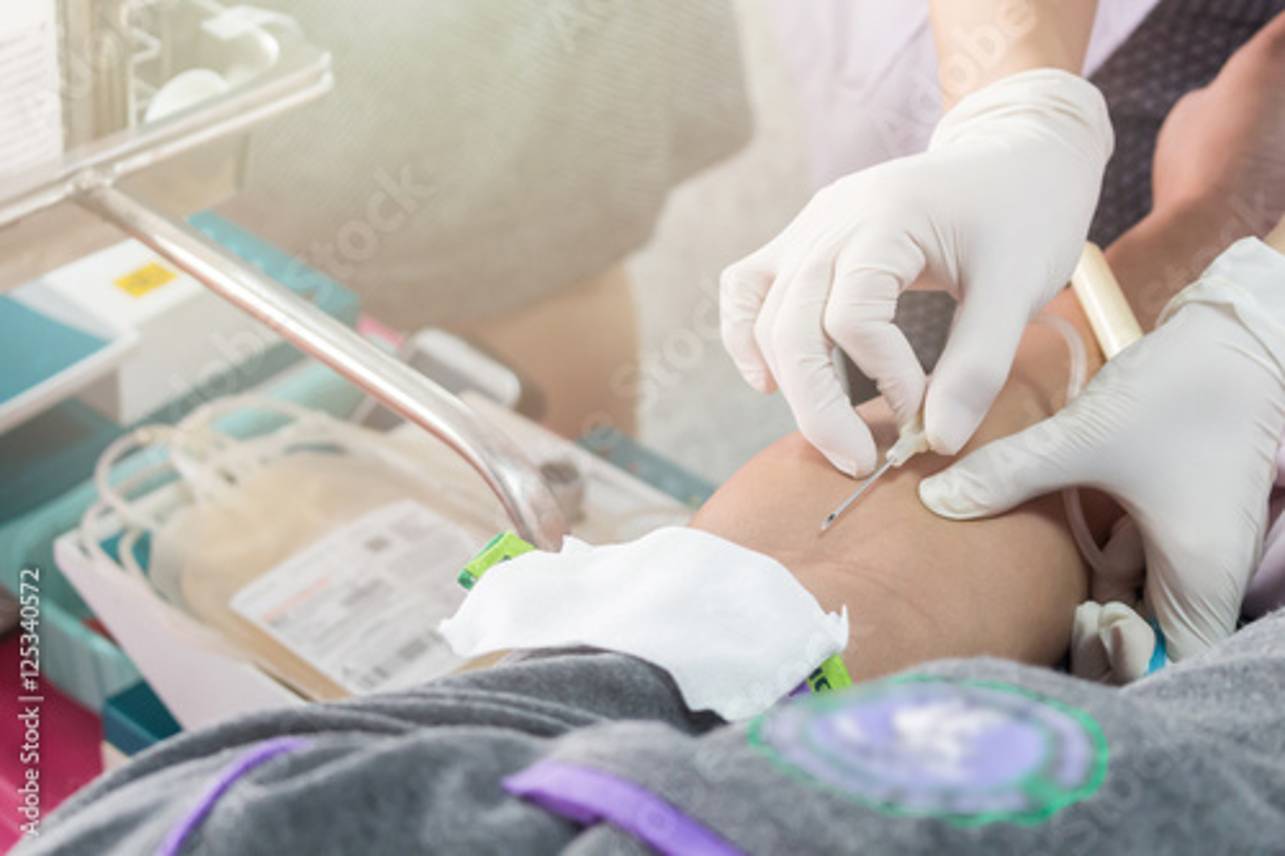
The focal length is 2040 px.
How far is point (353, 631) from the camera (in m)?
0.872
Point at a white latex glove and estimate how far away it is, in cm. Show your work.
Pixel: (913, 230)
Endpoints: (785, 394), (1098, 101)
Apparent size = √((1098 - 785)² + (394 - 101)²) = 429 px
Actual size ≈ 14.9 cm
Depth = focal length × actual size / apparent size = 2040 × 14.9 / 429 = 70.9 cm
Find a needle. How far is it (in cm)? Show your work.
Pixel: (890, 461)
Endpoints: (821, 528), (921, 430)
Apparent size = √((921 - 821)² + (528 - 430)²) = 140 px
Actual size ≈ 4.9 cm
Depth = focal length × actual size / apparent size = 2040 × 4.9 / 140 = 71.4 cm
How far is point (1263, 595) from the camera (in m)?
0.708
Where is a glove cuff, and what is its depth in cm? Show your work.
Pixel: (1042, 106)
Endpoints: (947, 114), (1108, 114)
Apparent size = 1108 - 947 = 161 px
Actual size ≈ 6.0 cm
Depth = focal length × actual size / apparent size = 2040 × 6.0 / 161 = 76.0 cm
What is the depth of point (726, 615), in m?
0.600
